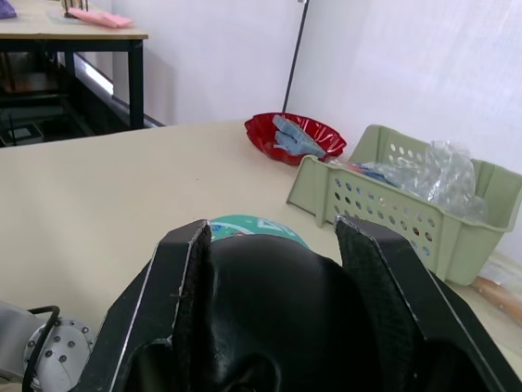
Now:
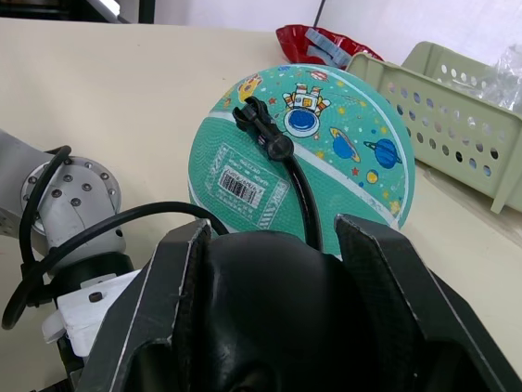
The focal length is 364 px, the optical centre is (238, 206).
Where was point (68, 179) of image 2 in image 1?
[57, 340]
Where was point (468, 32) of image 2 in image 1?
[413, 108]
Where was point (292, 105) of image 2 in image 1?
hidden
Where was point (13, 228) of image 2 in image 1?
[17, 381]
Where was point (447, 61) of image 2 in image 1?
[395, 141]
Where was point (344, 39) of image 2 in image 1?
[308, 121]
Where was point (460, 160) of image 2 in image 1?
hidden
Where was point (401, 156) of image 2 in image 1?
hidden
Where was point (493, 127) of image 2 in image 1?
[423, 216]
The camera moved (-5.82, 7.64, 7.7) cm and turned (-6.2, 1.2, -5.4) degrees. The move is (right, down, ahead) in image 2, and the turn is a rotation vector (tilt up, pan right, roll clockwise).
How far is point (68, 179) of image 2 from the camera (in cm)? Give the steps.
Match in image 1: (57, 340)
Lens distortion: small
Corrected for the turn = (57, 340) rotated by (6.2, -1.2, 5.4) degrees = (43, 281)
Shift in y = 281 - 179 = 102 px
Pixels from centre = 281 - 206 = 75 px
Depth = (focal length × move down - pixels from centre × move ahead) / shift = (364 × 7.64 - 75 × 7.7) / 102 = (2780.96 - 577.5) / 102 = 2203.46 / 102 = 21.6 cm
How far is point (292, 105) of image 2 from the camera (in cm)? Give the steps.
Match in image 1: hidden, so can't triangulate
Depth ≈ 22.3 cm
